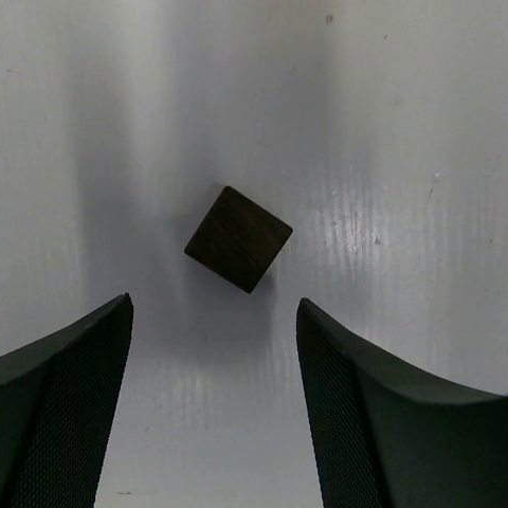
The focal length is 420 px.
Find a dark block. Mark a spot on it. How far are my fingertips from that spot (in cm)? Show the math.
Where the fingertips would meet: at (212, 305), depth ≈ 14.9 cm
Dark block: at (238, 238), depth ≈ 15.1 cm
Forward = object depth - fingertip depth = 15.1 - 14.9 = 0.2 cm
Right of the fingertips ≈ 0.9 cm
Down from the fingertips ≈ -2.4 cm
Distance = √(forward² + right² + down²) = √(0.2² + 0.9² + (-2.4)²) = 2.6 cm
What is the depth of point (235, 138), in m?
0.16
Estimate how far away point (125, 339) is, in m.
0.14
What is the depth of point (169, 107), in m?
0.15
